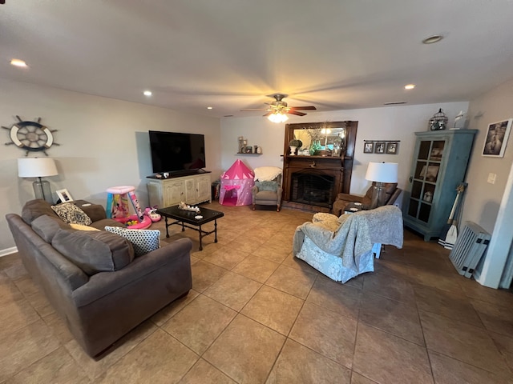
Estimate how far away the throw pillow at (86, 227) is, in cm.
207.0
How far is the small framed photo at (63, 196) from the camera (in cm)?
323.6
